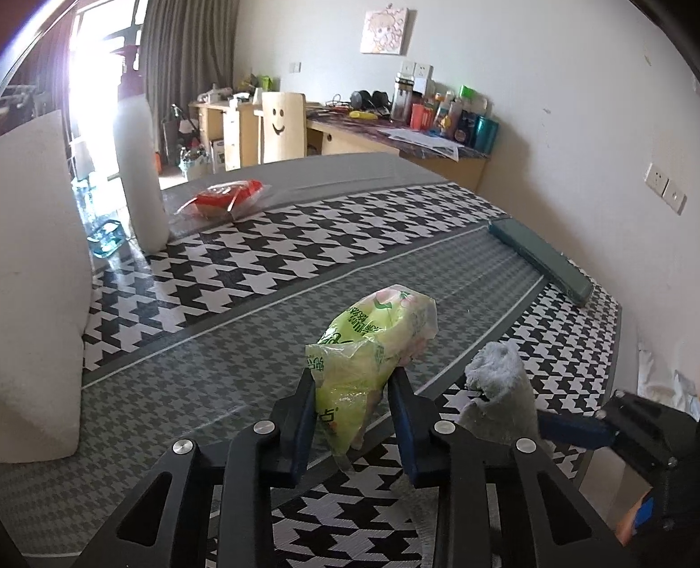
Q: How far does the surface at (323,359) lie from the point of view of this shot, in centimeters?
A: Roughly 10.3 centimeters.
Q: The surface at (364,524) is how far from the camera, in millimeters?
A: Its depth is about 86 millimeters.
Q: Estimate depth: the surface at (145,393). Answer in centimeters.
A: It's about 11.4 centimeters away.
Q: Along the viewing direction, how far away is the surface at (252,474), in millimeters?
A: 54 millimeters from the camera.
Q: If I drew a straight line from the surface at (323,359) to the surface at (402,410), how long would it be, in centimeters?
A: Roughly 3.6 centimeters in a straight line.
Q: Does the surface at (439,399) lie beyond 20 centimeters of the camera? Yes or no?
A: no
